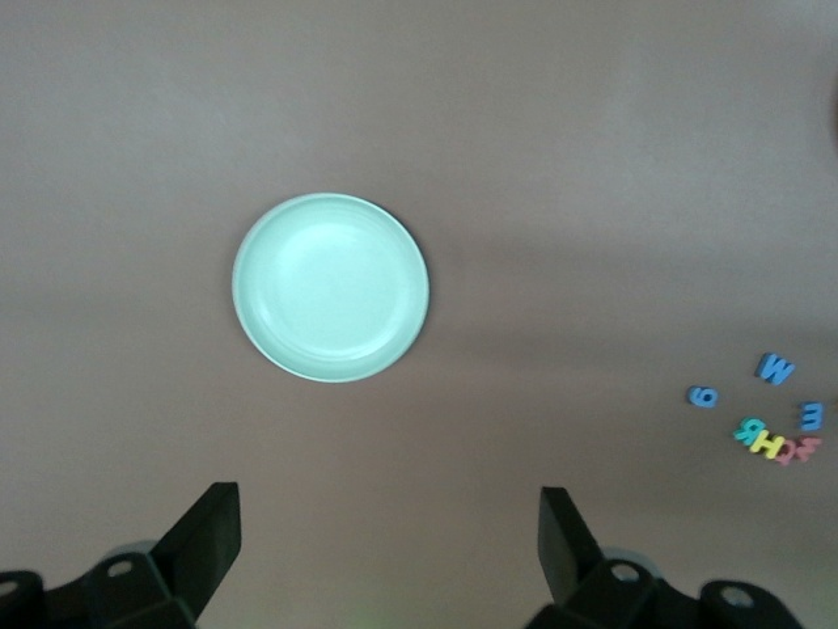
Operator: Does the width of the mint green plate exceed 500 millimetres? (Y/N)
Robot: N.
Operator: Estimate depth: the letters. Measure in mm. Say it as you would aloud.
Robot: Six hundred forty-five millimetres.
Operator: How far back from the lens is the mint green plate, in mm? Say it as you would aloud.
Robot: Five hundred fifty millimetres.
